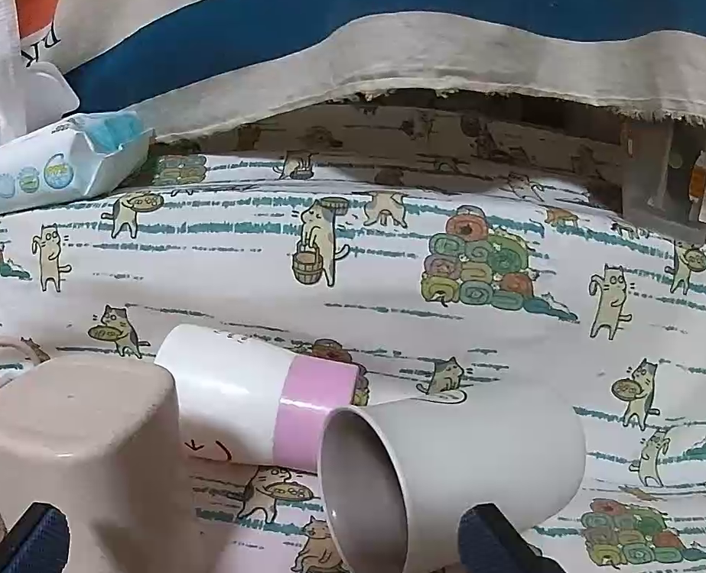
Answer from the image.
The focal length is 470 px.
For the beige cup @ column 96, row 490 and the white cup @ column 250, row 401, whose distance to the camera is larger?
the white cup
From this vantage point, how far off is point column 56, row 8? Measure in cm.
about 30.4 cm
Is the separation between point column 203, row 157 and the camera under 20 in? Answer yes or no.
yes
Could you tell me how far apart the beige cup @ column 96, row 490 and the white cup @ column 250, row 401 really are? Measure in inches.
about 4.8 in
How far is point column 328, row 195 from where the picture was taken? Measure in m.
about 0.288 m
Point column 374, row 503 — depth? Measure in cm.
about 21.5 cm
